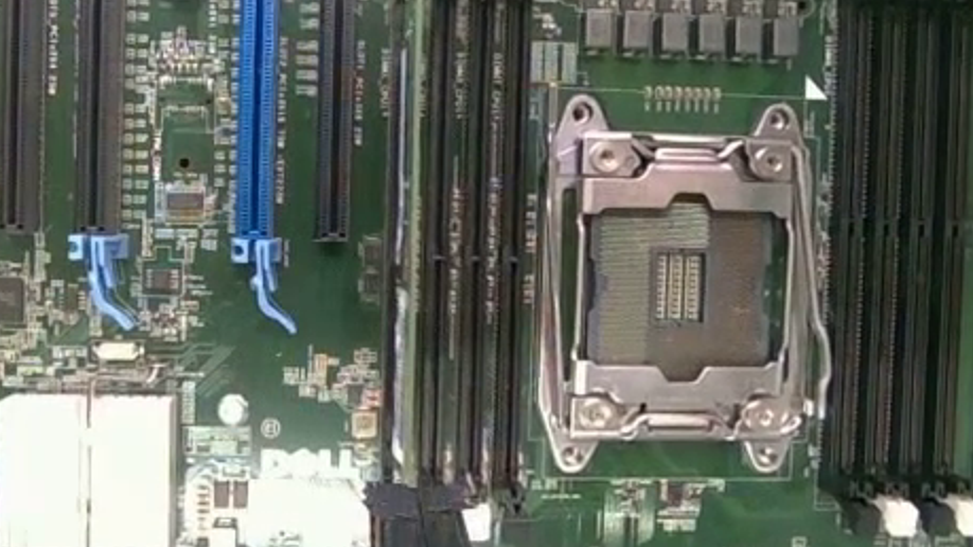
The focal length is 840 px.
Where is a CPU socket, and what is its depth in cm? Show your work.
Pixel: (683, 331)
Edge pixels: (684, 136), (684, 439)
Span in pixels = 439 - 136 = 303 px
Actual span ~ 8.3 cm
Depth = focal length * actual span / span in pixels = 840 * 8.3 / 303 = 23.0 cm
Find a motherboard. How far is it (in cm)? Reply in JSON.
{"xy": [480, 119], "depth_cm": 22.5}
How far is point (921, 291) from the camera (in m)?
0.232
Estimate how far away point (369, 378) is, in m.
0.227
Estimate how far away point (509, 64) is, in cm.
22.5
